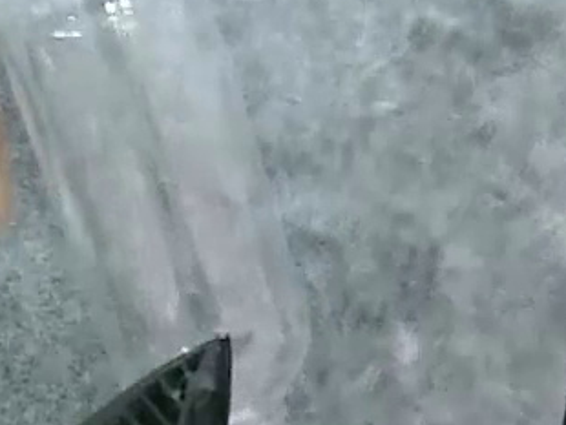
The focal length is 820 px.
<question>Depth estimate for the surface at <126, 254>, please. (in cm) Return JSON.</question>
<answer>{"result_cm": 19.3}</answer>
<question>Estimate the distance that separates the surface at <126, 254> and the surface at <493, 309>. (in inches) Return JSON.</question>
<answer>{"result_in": 3.6}</answer>
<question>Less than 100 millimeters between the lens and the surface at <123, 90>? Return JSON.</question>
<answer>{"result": false}</answer>
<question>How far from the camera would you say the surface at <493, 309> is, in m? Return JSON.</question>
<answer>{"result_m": 0.202}</answer>
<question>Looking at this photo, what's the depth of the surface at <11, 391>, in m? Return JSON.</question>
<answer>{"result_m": 0.189}</answer>
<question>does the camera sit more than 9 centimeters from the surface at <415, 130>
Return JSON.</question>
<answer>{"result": true}</answer>
